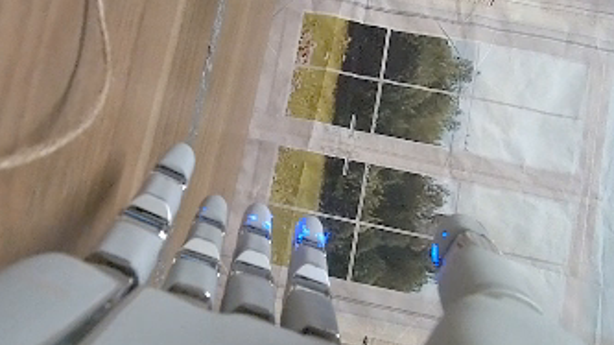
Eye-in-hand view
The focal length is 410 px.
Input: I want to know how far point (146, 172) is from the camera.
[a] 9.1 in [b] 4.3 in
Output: [a]
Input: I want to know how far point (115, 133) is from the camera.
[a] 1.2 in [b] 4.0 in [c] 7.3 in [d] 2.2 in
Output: [c]
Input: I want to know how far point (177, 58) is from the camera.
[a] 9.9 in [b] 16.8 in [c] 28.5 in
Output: [a]
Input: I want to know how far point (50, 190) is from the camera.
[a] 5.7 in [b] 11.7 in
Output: [a]
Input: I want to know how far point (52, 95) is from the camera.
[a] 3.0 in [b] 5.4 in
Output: [b]
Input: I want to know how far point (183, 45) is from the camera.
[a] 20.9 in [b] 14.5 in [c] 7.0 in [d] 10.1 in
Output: [d]
